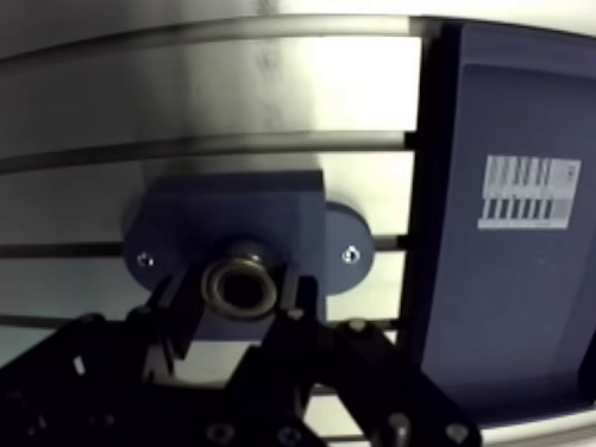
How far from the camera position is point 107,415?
0.274 ft

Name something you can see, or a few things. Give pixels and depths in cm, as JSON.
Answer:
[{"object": "housing", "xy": [238, 208], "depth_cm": 17.9}, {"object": "bearing", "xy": [239, 284], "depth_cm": 18.1}, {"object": "bench", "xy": [70, 106], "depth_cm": 18.5}]

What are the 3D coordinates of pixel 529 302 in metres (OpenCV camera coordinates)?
(0.124, 0.042, 0.220)

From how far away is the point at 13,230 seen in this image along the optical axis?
0.704ft

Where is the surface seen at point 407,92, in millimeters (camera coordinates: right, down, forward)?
(45, -55, 180)

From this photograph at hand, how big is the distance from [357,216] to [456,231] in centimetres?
4.7

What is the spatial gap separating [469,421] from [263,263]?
0.338ft

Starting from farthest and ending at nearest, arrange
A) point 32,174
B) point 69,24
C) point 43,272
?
1. point 43,272
2. point 32,174
3. point 69,24

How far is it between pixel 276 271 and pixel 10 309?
0.186 metres

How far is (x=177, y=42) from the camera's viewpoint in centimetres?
17.8

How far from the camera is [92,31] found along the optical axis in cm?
17.0

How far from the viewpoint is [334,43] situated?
173 mm

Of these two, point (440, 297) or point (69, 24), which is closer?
point (69, 24)

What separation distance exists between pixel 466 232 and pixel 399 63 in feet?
0.274

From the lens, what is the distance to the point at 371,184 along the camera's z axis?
20.0 centimetres

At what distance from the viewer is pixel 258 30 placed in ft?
0.584

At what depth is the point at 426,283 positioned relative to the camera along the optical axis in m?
0.198
